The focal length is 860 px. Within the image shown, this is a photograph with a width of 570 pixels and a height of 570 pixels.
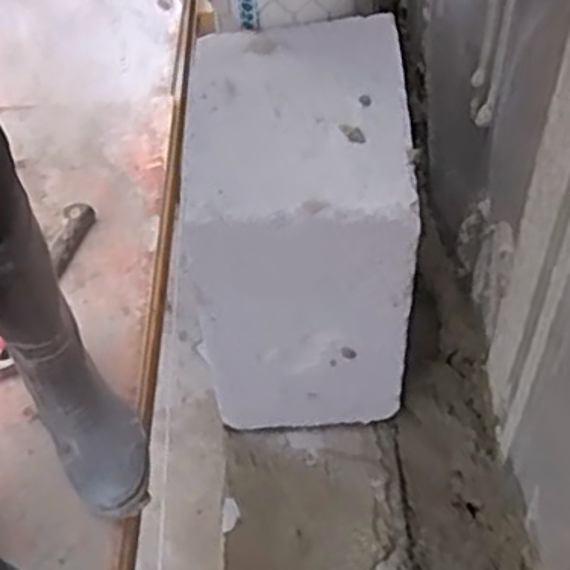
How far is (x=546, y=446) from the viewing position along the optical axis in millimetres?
357

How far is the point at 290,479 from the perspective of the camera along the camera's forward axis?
1.633ft

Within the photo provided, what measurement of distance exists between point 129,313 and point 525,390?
826 millimetres

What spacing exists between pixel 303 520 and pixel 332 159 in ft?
0.705

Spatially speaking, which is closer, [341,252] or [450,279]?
[341,252]

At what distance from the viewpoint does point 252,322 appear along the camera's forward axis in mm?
414

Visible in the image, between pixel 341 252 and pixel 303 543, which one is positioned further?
pixel 303 543

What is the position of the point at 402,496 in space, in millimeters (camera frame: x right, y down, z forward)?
(64, 114, 495)

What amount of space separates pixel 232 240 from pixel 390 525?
204mm

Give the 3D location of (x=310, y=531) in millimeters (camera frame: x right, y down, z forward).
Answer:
(12, 129, 481)

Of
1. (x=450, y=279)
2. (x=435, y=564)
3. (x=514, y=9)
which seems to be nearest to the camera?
(x=514, y=9)

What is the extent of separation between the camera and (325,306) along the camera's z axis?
406 millimetres

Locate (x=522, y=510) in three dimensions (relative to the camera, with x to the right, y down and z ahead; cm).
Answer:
(10.7, 10.0, 41.3)

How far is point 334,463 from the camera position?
0.502m

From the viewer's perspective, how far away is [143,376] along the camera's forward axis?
110.5cm

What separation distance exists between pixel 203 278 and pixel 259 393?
0.112 meters

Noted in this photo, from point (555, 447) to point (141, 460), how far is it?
714 millimetres

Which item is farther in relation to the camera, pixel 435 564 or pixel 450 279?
pixel 450 279

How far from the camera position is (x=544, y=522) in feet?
1.231

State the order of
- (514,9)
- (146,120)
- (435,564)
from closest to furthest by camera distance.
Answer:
(514,9)
(435,564)
(146,120)

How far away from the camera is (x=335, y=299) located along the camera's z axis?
40.1 cm

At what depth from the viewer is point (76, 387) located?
0.978m

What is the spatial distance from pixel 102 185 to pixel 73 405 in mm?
419
